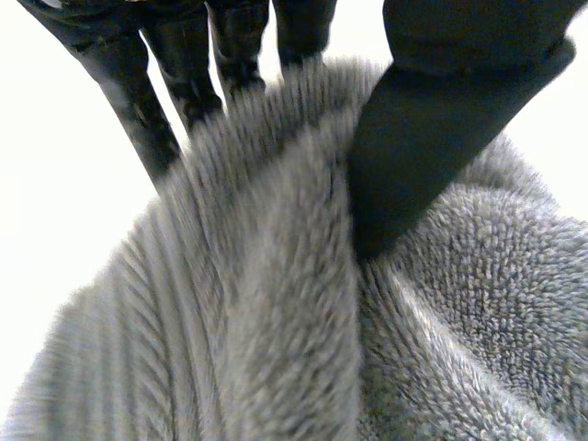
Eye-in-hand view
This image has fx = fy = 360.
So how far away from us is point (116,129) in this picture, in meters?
0.464 meters.
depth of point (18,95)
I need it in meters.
0.427 meters.
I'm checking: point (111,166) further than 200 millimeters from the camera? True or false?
True.
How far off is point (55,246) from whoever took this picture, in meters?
0.460 meters.
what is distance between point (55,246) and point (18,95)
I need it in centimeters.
18.7 centimeters.
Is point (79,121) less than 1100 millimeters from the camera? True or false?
True.
